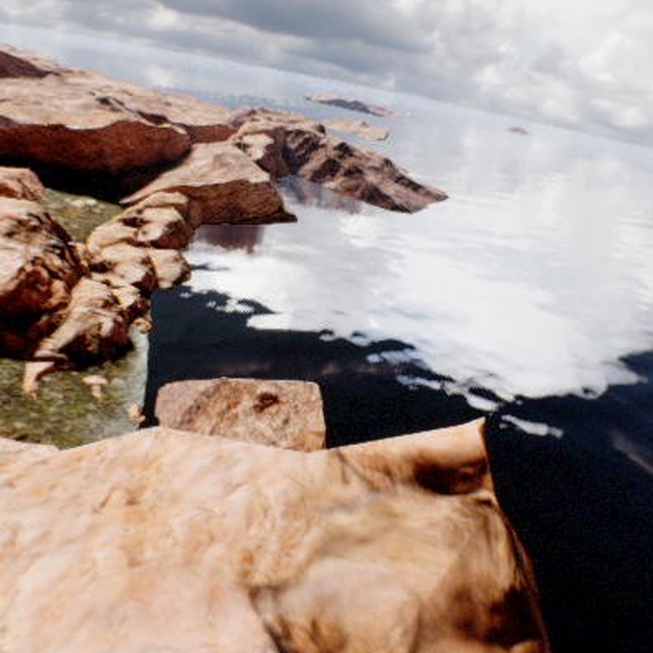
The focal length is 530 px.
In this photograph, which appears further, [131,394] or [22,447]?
[131,394]

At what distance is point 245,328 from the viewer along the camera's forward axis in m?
55.4

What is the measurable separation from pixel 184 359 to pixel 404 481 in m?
39.0

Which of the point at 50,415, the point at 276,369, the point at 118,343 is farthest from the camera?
the point at 276,369

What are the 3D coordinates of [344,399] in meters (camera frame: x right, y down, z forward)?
(1.62, 6.24, 48.01)

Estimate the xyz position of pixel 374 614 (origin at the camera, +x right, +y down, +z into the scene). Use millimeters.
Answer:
(852, 5025, 9999)

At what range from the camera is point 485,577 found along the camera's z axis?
11671mm

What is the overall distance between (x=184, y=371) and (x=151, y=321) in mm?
8997

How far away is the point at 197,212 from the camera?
7640 cm

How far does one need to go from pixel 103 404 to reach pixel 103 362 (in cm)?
490

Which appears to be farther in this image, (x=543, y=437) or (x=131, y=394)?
(x=543, y=437)

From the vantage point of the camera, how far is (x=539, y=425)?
50002mm

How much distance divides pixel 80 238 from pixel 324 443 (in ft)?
131

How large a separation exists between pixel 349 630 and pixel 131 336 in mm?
44254

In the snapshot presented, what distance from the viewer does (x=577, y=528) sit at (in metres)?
39.9

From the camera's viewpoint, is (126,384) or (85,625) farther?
(126,384)

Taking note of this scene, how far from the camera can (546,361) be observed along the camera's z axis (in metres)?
61.2

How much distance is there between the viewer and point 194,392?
42.9 m

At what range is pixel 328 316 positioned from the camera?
200 feet

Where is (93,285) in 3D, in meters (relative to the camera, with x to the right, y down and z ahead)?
(-21.05, -3.90, 47.82)

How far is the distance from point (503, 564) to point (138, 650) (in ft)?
25.0

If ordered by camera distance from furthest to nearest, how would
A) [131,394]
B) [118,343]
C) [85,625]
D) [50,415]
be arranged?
1. [118,343]
2. [131,394]
3. [50,415]
4. [85,625]

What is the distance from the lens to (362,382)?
50.8m
